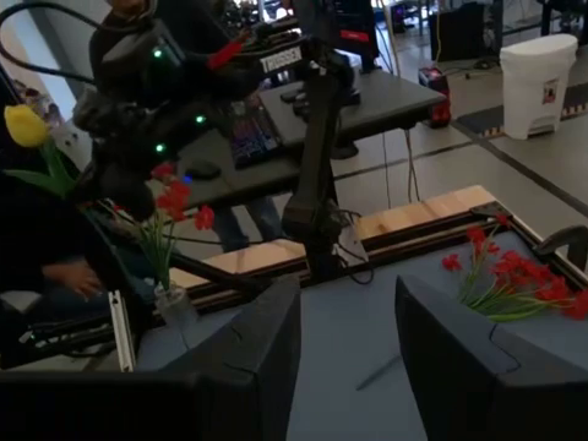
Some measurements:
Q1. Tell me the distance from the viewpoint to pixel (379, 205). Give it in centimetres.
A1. 249

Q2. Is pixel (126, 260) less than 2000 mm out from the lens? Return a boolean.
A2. true

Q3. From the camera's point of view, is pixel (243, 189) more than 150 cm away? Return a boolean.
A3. false

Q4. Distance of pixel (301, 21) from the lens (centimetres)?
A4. 128

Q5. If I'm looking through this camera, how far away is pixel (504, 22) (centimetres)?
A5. 458

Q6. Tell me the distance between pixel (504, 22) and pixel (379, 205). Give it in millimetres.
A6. 3637

